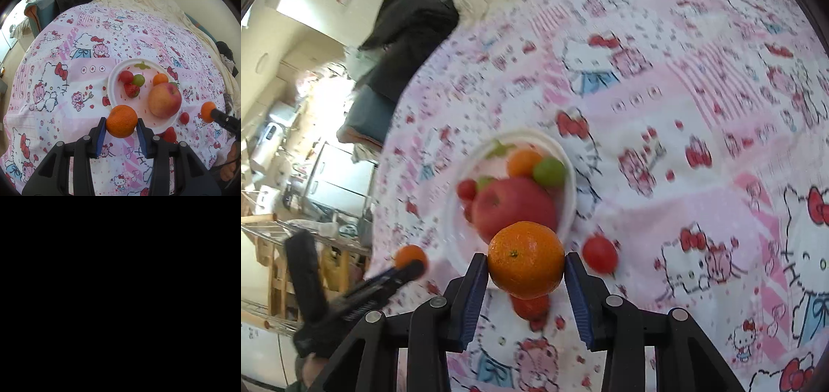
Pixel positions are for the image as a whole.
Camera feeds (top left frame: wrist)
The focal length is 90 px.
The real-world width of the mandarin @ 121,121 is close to 3 centimeters.
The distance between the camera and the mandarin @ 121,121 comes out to 10 centimeters.
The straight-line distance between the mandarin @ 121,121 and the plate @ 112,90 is 10 centimeters.
